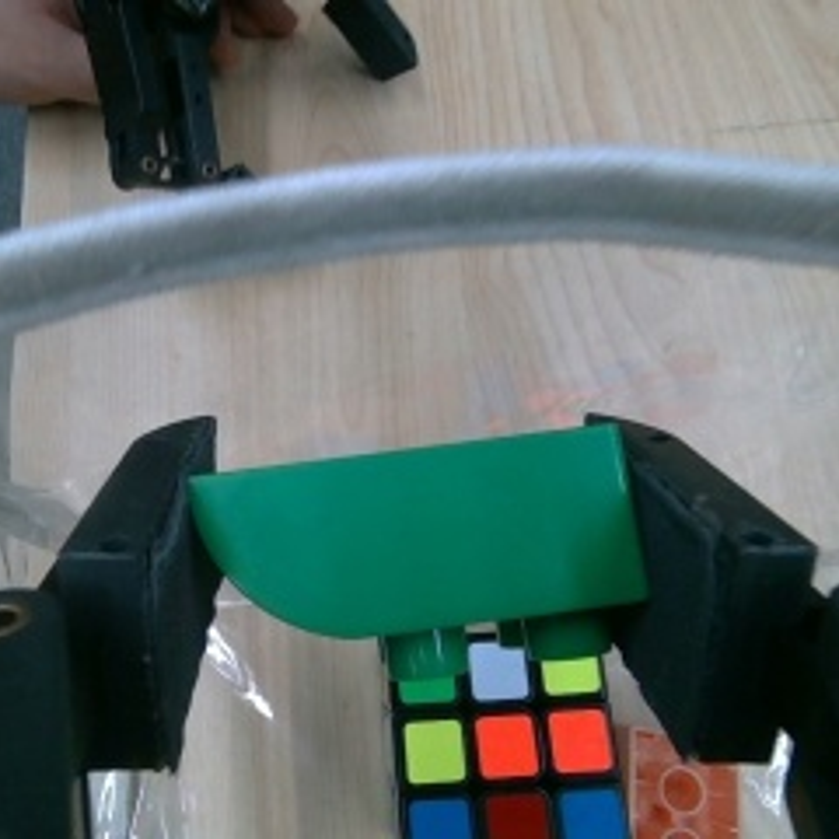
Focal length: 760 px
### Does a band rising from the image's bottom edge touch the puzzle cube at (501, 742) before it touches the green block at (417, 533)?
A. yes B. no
A. yes

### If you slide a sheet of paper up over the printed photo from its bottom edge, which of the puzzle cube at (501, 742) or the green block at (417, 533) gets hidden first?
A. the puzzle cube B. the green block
A. the puzzle cube

